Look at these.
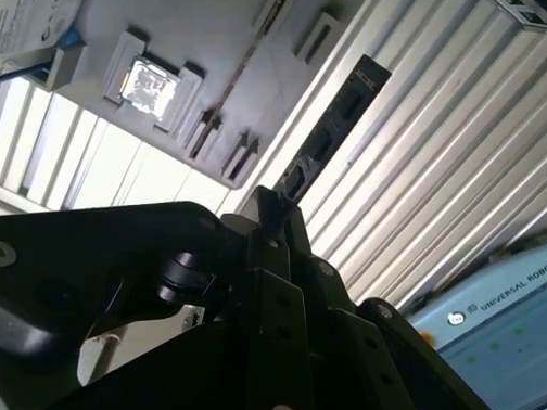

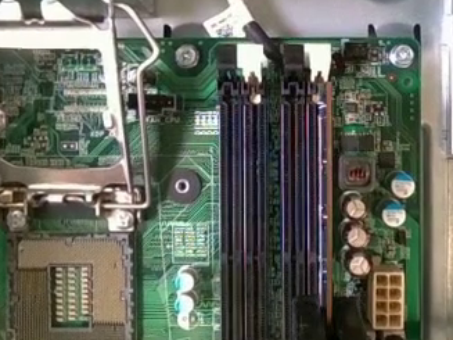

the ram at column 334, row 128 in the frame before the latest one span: 5.1cm
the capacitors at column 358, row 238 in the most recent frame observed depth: 17.2cm
